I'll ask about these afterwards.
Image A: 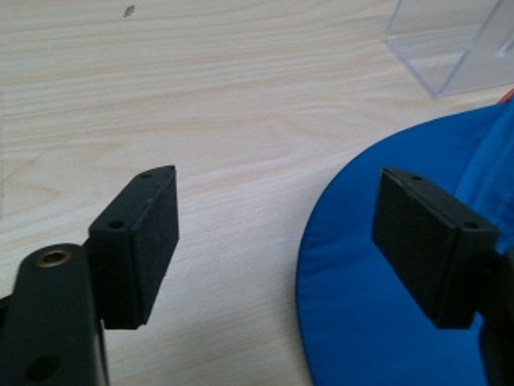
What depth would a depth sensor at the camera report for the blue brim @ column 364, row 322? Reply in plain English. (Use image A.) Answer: 13.3 cm, roughly.
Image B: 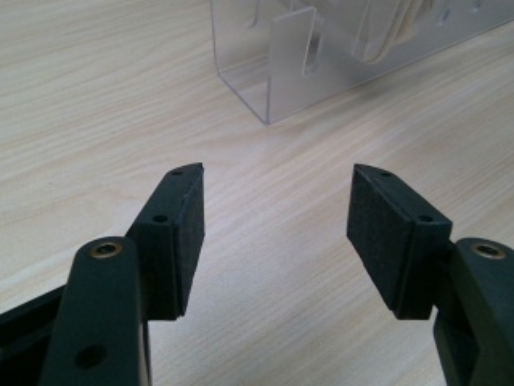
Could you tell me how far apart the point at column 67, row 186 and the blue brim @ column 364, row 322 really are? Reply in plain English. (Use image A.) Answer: Looks like 14.1 cm.
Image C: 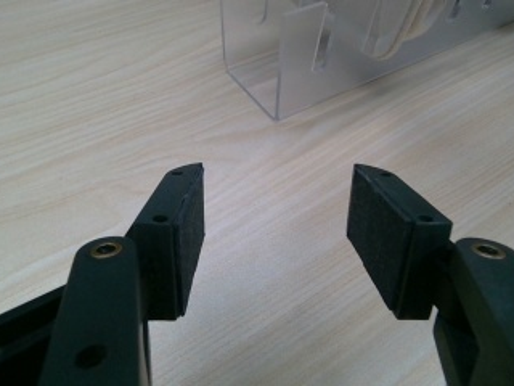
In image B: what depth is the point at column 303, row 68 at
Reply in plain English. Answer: It's roughly 19.4 cm from the lens.
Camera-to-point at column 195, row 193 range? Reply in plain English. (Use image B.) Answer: About 9.7 cm.
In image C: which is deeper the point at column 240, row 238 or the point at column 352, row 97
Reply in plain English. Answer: The more distant is the point at column 352, row 97.
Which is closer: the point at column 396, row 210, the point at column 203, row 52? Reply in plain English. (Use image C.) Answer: That's the point at column 396, row 210.
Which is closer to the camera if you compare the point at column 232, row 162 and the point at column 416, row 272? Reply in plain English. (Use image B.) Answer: Should be the point at column 416, row 272.
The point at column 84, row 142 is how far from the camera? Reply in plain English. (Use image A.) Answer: 17.5 cm.
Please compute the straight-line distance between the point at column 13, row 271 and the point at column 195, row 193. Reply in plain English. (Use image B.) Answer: I get 11.6 cm.
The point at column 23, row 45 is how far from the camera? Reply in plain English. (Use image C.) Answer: 26.3 cm or so.
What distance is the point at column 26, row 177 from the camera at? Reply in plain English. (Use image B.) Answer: 18.9 cm, roughly.
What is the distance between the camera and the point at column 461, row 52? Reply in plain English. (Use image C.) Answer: Around 27.0 cm.
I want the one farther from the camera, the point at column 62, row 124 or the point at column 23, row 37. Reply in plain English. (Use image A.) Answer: I'd go with the point at column 23, row 37.
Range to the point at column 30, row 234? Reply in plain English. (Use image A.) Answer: Maybe 14.5 cm.
